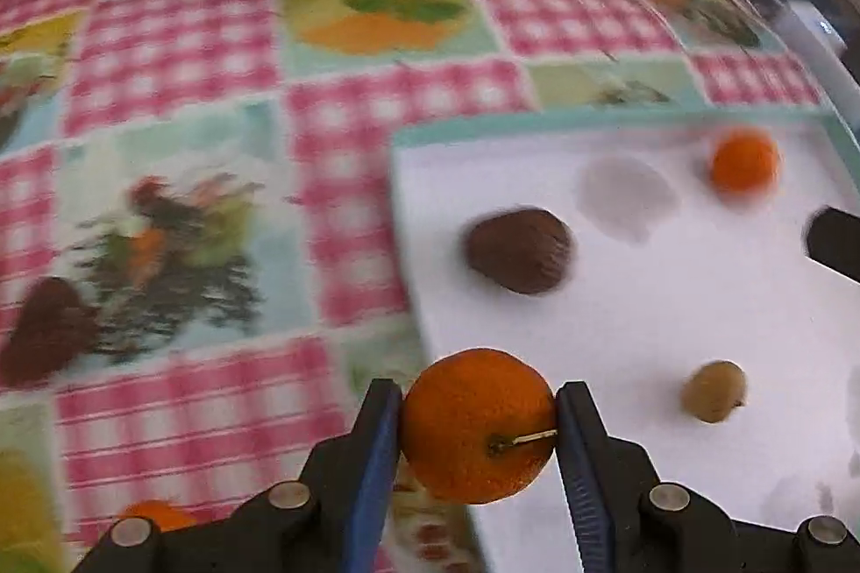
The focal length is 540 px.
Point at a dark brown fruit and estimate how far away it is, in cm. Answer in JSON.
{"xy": [520, 251], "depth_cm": 20.6}
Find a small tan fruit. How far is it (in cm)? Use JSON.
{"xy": [713, 392], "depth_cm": 20.0}
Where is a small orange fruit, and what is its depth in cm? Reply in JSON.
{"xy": [473, 425], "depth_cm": 10.6}
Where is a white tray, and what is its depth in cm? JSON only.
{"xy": [638, 302], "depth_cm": 23.3}
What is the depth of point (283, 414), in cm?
18.7
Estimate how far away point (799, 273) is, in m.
0.26
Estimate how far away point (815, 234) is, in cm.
15.5
